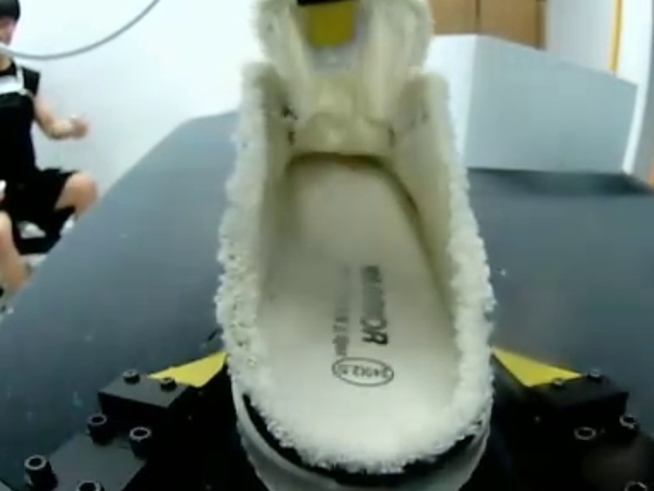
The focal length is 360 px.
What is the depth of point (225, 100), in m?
1.40
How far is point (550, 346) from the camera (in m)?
0.14
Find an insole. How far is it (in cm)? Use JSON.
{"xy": [322, 341], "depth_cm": 10.5}
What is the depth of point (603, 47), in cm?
147.3
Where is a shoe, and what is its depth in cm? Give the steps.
Location: (398, 353)
Edge pixels: (220, 255), (486, 260)
Span in the image = sqrt((486 - 220)**2 + (260 - 255)**2) = 266 px
Physical span ~ 7.5 cm
Distance = focal length * physical span / span in the image = 360 * 7.5 / 266 = 10.2 cm
